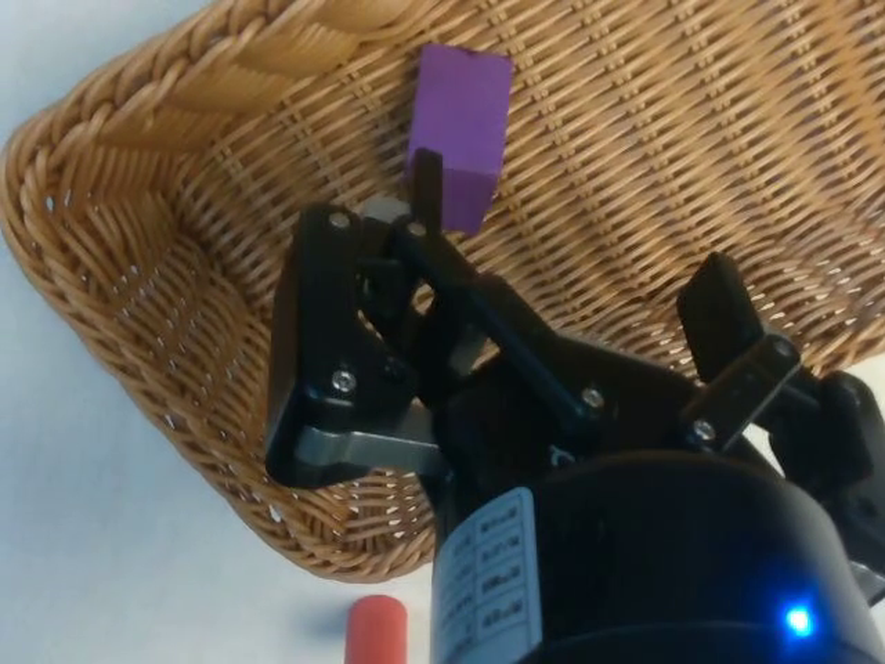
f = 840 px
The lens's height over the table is 30 cm.
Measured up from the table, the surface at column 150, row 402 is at 7 cm.
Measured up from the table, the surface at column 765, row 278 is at 3 cm.
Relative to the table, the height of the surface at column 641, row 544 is 21 cm.
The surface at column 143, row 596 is 0 cm above the table.
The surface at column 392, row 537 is 6 cm above the table.
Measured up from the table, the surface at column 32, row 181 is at 6 cm.
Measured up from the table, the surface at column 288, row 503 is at 6 cm.
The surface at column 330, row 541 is 6 cm above the table.
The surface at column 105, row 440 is 0 cm above the table.
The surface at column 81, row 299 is 7 cm above the table.
